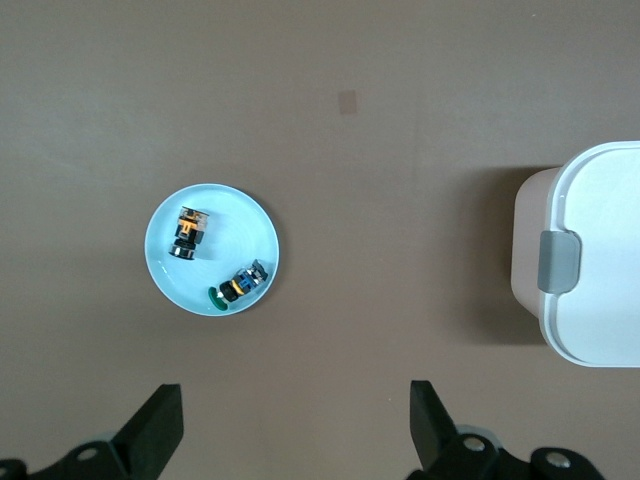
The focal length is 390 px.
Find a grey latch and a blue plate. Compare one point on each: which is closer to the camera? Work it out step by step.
Grey latch: at (558, 265), depth ≈ 38.3 cm
Blue plate: at (241, 235), depth ≈ 54.3 cm
Comparison: 38.3 < 54.3
Answer: grey latch
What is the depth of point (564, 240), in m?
0.38
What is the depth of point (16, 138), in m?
0.53
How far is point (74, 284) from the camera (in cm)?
55.9
